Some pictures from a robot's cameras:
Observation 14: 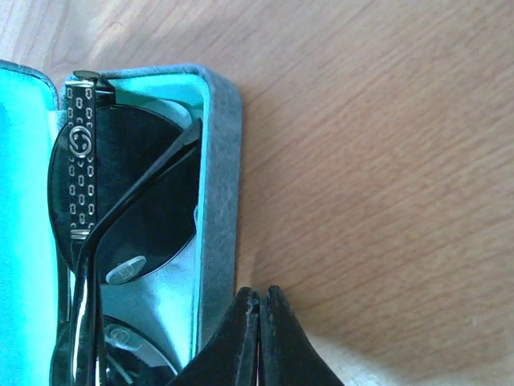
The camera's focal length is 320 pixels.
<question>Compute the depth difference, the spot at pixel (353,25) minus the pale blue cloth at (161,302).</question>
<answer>roughly -0.034 m</answer>
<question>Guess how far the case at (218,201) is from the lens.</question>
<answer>roughly 0.089 m</answer>
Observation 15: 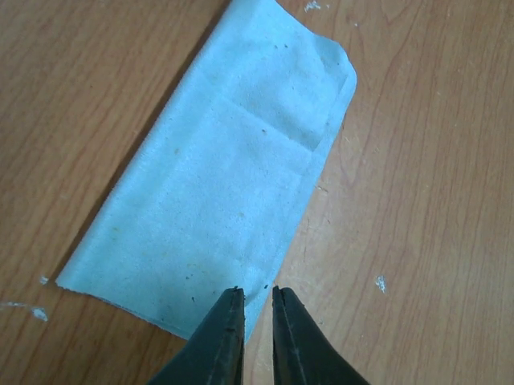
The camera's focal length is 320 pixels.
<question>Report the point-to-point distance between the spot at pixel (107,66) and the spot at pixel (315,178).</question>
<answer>roughly 0.092 m</answer>
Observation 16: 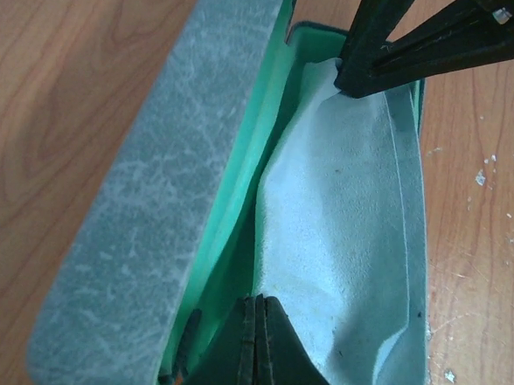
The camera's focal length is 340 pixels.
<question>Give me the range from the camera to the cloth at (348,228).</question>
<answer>roughly 0.133 m</answer>
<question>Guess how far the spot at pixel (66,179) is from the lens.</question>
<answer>roughly 0.130 m</answer>
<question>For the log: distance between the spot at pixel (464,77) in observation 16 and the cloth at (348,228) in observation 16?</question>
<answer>roughly 0.129 m</answer>
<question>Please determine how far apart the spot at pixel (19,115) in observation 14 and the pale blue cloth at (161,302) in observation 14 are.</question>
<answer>roughly 0.081 m</answer>
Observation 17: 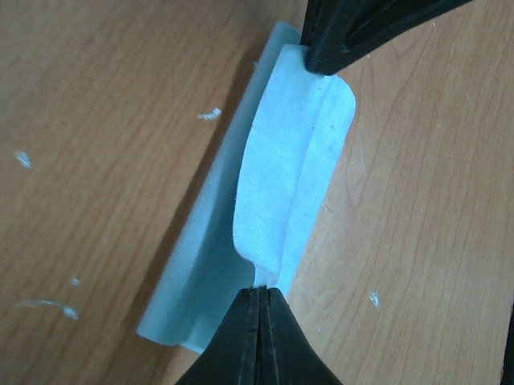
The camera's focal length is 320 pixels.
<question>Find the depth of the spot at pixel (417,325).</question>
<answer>roughly 0.156 m</answer>
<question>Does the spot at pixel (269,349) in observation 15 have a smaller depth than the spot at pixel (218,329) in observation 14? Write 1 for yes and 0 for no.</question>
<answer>0</answer>
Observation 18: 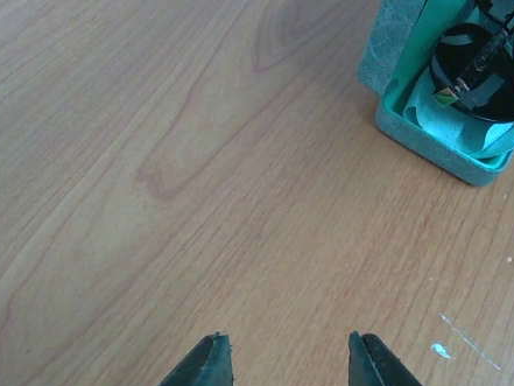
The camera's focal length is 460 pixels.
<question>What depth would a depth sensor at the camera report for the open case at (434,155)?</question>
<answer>roughly 0.213 m</answer>
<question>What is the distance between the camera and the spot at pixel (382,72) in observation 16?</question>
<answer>roughly 0.146 m</answer>
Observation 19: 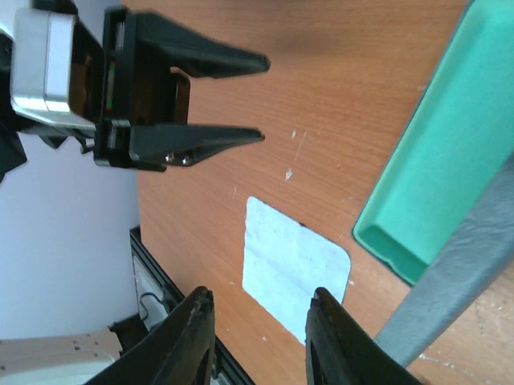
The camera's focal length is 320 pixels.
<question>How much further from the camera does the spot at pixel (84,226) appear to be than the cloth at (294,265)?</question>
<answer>roughly 0.379 m</answer>
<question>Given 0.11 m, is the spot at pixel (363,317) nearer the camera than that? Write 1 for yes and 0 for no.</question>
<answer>0</answer>
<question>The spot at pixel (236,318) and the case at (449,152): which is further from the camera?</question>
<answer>the spot at pixel (236,318)</answer>
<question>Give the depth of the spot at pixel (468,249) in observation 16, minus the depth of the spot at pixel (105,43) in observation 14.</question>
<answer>0.032 m</answer>
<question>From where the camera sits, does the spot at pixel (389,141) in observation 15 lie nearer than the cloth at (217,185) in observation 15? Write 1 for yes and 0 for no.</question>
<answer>0</answer>
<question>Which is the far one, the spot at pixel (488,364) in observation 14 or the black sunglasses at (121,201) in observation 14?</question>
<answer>the black sunglasses at (121,201) in observation 14</answer>
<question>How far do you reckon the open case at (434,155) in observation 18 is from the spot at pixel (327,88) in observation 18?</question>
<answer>roughly 0.068 m</answer>
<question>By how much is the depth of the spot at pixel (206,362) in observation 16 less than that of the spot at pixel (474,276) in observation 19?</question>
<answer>0.049 m</answer>
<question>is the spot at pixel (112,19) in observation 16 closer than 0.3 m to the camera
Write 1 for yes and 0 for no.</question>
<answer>1</answer>
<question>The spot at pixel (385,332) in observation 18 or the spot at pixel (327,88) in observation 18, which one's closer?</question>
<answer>the spot at pixel (385,332) in observation 18</answer>
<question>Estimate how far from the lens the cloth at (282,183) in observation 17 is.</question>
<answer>roughly 0.126 m</answer>
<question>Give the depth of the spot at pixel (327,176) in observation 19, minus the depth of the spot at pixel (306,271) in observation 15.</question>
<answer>0.133 m</answer>
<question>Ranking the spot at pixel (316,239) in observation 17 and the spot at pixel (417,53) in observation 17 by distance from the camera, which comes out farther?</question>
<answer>the spot at pixel (417,53) in observation 17</answer>
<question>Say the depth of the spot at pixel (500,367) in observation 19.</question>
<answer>roughly 0.187 m</answer>
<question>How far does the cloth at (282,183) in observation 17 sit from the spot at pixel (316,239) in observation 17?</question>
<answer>roughly 0.034 m</answer>
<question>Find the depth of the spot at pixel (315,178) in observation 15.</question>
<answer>roughly 0.134 m</answer>
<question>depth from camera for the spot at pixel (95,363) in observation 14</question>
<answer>roughly 0.095 m</answer>
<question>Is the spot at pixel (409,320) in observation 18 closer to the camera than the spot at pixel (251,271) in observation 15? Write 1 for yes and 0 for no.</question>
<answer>0</answer>
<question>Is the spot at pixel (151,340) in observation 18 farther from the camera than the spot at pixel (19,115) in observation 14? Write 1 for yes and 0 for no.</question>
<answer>1</answer>
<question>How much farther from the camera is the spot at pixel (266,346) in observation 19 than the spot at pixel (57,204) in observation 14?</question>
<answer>0.289 m</answer>
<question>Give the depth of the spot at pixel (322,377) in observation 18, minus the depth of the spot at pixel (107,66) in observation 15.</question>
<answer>0.055 m</answer>
